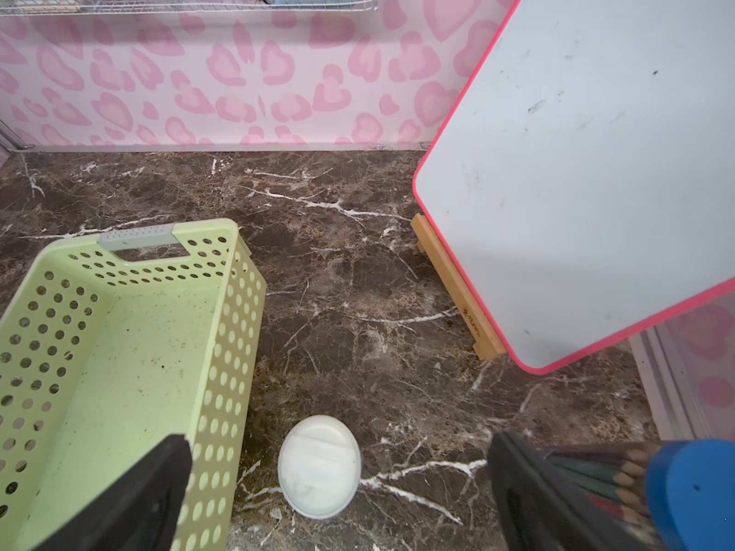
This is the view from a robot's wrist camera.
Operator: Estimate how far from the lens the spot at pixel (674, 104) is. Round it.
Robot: 23 cm
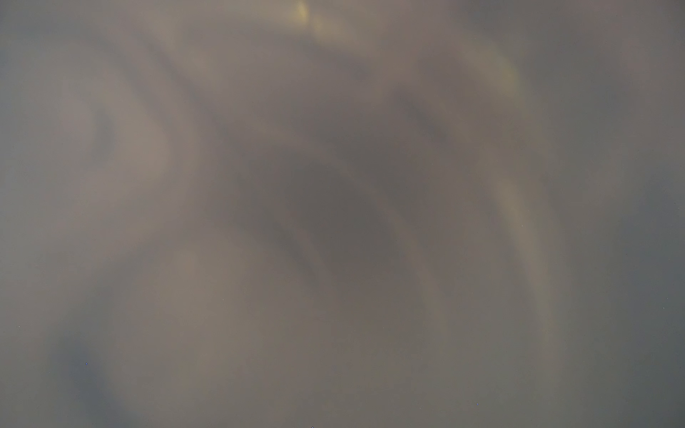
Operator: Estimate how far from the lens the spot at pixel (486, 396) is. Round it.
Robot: 7 cm
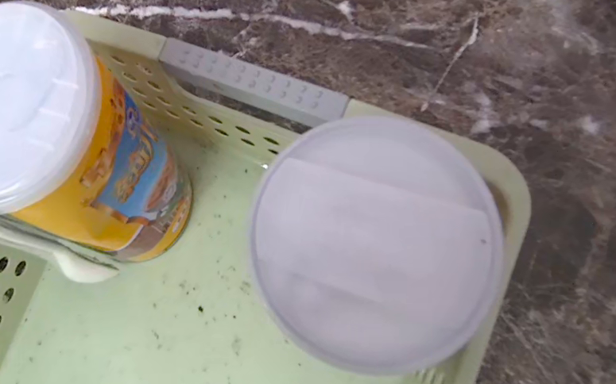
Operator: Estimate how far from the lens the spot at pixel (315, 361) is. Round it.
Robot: 27 cm
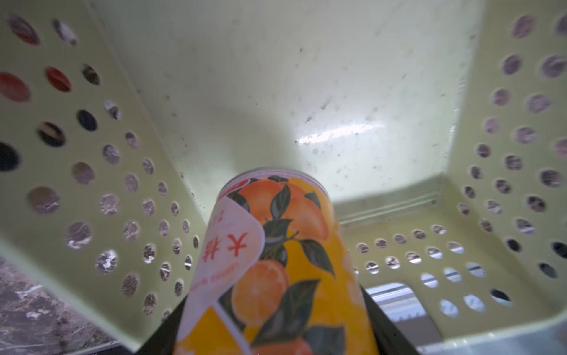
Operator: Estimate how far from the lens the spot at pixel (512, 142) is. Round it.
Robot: 10 cm
